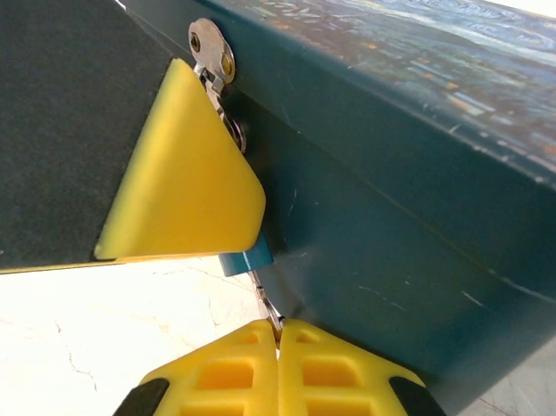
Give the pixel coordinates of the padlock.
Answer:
(244, 258)

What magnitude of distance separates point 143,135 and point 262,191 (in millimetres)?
34

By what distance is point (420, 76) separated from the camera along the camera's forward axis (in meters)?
0.056

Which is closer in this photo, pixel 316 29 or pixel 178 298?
pixel 316 29

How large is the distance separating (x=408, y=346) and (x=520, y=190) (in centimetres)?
4.1

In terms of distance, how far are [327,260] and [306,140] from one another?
28mm

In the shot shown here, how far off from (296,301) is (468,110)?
0.069 metres

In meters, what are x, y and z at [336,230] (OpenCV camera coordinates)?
(0.012, 0.005, 0.074)

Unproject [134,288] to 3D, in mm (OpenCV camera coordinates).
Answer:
(-88, 49, 212)

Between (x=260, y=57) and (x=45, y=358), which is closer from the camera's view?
(x=260, y=57)

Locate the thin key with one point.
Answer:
(270, 309)

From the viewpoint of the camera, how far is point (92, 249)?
0.050 metres

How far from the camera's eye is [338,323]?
0.087 metres

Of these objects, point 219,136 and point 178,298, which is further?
point 178,298

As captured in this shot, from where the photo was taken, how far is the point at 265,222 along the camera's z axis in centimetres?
9.5

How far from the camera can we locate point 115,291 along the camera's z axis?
21.5 cm

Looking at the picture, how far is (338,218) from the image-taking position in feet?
0.237

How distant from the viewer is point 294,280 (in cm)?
9.7

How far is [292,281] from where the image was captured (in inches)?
3.85
